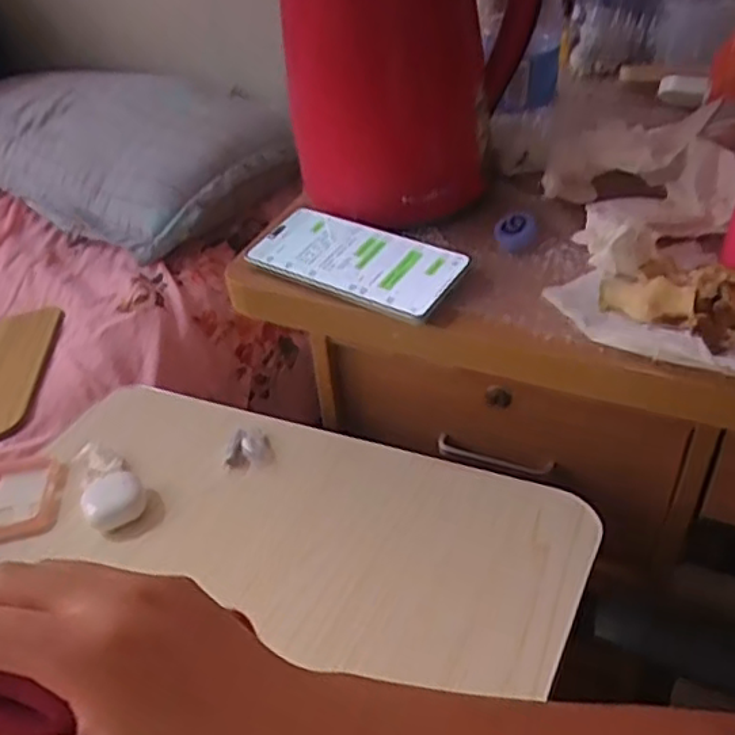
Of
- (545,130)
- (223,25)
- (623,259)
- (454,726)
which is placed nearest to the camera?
(454,726)

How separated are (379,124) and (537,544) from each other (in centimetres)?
32.4

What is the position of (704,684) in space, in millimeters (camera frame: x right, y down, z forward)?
(201, 189, 456)

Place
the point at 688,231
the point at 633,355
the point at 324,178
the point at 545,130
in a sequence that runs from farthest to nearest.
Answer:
the point at 545,130 > the point at 324,178 > the point at 688,231 > the point at 633,355

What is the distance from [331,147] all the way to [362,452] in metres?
0.241

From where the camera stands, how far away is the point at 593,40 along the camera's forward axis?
80.2cm

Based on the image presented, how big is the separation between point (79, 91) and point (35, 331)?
1.321 feet

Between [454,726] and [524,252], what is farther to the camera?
[524,252]

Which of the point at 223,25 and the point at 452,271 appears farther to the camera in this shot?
the point at 223,25

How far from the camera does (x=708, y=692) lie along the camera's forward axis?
0.451 meters

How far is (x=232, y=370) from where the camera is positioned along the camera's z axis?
2.745 feet

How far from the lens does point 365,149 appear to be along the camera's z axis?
58.2 cm

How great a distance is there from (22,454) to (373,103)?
42.6cm

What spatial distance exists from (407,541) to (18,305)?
0.572 meters

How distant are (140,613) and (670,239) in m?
0.457

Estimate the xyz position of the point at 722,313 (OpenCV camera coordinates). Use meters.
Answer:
(0.213, -0.032, 0.459)

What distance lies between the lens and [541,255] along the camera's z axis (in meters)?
0.557

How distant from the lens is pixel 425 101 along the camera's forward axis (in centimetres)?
54.7

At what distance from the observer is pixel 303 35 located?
0.538 m

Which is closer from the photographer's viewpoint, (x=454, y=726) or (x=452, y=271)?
(x=454, y=726)

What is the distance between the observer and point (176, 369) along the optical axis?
794 mm

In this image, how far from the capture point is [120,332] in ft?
2.540

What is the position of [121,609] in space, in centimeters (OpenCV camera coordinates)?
(-8.1, 8.0, 25.2)
